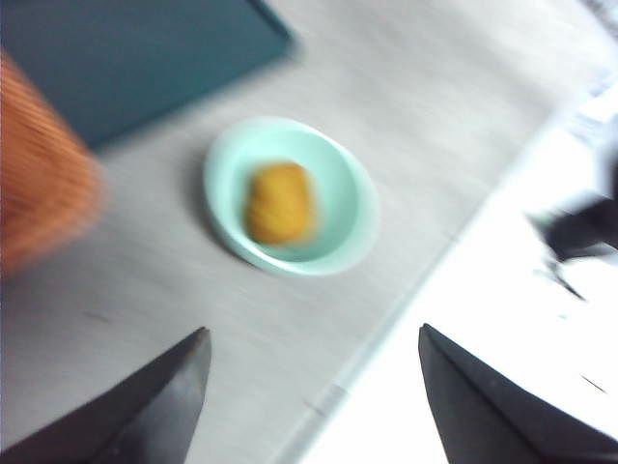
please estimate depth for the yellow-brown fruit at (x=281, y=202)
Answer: ~31.7 centimetres
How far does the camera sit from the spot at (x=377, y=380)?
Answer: ~34.5 centimetres
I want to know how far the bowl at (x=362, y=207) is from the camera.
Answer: ~34.1 centimetres
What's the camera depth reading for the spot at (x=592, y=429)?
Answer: ~7.3 centimetres
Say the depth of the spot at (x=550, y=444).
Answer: ~6.9 centimetres
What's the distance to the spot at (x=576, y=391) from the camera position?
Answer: ~43.1 centimetres
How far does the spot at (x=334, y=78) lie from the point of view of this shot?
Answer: ~45.9 centimetres
